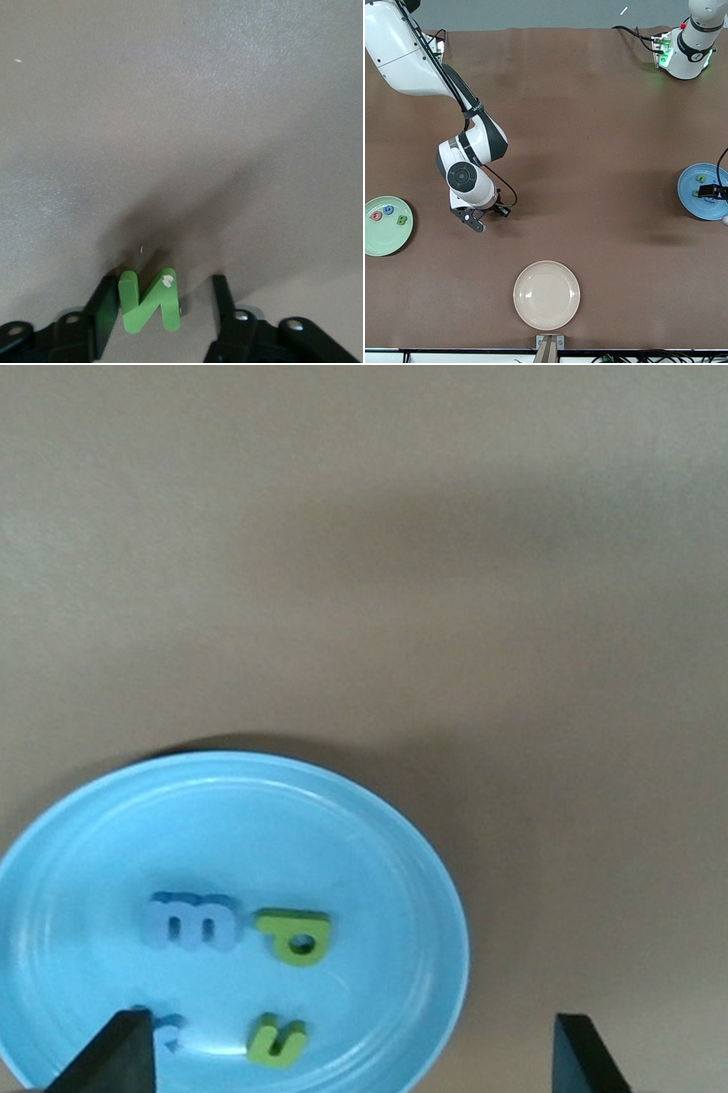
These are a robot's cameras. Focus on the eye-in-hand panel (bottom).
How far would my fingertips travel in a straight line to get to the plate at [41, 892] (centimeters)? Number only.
17.4
